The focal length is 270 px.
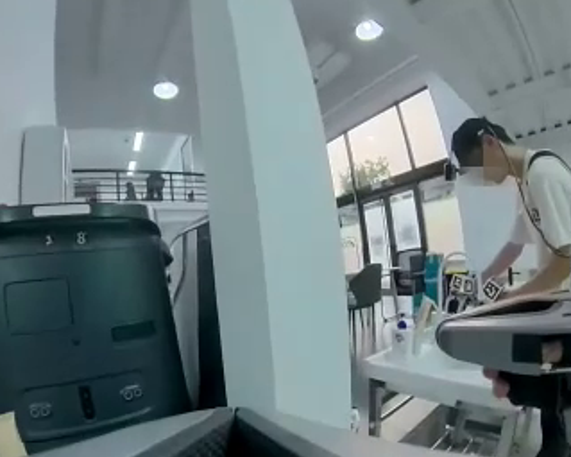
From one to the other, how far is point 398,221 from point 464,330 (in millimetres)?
5885

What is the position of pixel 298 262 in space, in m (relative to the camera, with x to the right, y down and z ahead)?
(0.025, 0.064, 0.514)

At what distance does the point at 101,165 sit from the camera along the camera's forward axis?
4.847 metres

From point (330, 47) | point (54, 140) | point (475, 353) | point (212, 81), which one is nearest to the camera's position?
point (475, 353)

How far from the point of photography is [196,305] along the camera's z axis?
3.047ft

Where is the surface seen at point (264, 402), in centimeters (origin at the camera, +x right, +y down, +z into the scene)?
(-3.1, 33.6, 45.8)

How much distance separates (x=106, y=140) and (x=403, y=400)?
6.434 meters

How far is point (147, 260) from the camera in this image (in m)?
0.666

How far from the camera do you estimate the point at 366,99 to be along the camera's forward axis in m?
5.692

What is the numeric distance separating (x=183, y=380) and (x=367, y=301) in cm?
212.7

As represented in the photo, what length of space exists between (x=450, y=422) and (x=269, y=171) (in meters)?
1.475

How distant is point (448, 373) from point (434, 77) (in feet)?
19.396

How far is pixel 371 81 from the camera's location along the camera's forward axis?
523.2 centimetres

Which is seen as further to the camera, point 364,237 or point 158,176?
point 364,237

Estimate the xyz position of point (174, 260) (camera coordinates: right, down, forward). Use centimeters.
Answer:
(-47.1, 13.1, 107.9)

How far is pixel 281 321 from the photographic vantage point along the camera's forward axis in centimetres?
46.7

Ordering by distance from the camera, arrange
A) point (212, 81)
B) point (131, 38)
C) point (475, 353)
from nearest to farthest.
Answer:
point (475, 353) → point (212, 81) → point (131, 38)

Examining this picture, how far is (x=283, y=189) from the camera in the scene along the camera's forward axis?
0.525 m

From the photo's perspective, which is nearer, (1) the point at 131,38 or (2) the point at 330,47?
(1) the point at 131,38

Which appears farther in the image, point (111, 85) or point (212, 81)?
point (111, 85)

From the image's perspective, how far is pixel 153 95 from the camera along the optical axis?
4673 mm

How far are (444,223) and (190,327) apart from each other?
17.566 feet

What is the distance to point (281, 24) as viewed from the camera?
0.641 metres
